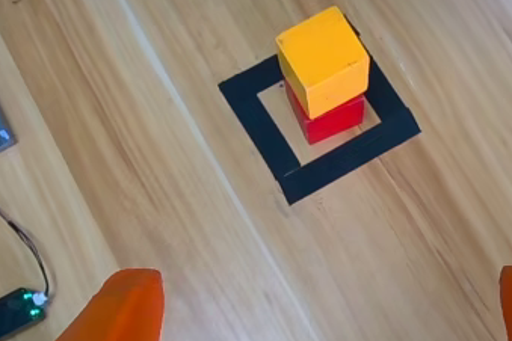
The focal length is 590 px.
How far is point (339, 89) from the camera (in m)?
0.344
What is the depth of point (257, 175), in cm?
40.2
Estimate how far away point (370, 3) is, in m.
0.419
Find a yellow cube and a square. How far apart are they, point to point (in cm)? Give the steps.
Yellow cube: pixel (325, 61), depth ~ 32.9 cm
Square: pixel (301, 181), depth ~ 39.9 cm
Gap across the image ~ 6.0 cm
Depth gap = 39.9 - 32.9 = 7.0 cm
Straight-line distance = sqrt(gap across the image**2 + depth gap**2) = sqrt(6.0**2 + 7.0**2) = 9.2 cm
